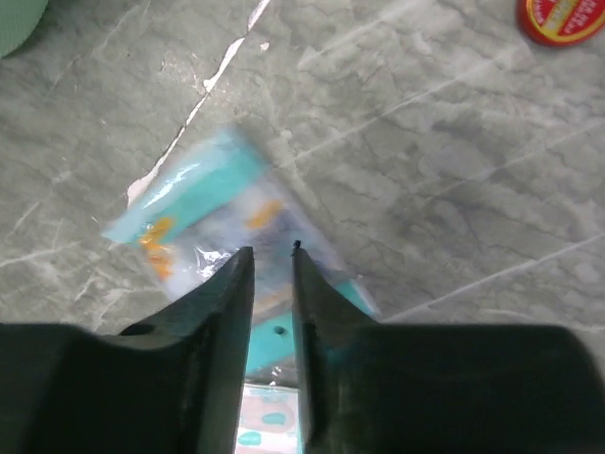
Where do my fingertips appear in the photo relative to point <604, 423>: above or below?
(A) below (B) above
B
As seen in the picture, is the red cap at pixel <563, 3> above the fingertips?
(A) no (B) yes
B
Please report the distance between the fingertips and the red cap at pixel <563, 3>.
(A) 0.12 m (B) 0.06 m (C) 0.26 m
A
